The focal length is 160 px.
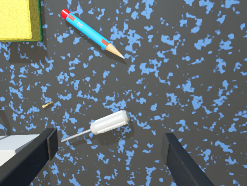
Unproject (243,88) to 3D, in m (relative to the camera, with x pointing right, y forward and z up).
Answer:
(0.155, 0.213, 0.006)

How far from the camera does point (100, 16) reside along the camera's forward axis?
23.4cm

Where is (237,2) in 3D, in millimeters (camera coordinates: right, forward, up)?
(138, 198, 109)

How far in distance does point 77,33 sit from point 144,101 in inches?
5.53

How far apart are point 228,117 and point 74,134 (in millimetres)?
232

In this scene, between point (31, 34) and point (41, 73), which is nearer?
point (31, 34)

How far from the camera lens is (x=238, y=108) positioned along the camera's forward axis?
0.22m

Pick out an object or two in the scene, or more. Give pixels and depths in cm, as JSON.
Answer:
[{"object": "screwdriver", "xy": [106, 124], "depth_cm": 23.7}, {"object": "sponge", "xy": [21, 21], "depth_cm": 22.9}, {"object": "marker", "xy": [89, 32], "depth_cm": 22.8}, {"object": "bolt", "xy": [47, 104], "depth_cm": 27.1}]

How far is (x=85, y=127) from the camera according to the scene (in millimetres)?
269

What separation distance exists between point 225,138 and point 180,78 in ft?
0.34

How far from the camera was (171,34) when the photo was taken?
21.9 centimetres

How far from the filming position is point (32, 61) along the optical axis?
0.879 feet

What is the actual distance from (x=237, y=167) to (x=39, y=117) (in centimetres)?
31.6

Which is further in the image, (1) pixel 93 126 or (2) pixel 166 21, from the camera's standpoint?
(1) pixel 93 126

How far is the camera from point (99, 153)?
10.68 inches

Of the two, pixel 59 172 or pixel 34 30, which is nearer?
pixel 34 30

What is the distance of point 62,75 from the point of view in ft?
0.86

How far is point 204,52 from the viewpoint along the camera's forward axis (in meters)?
0.21
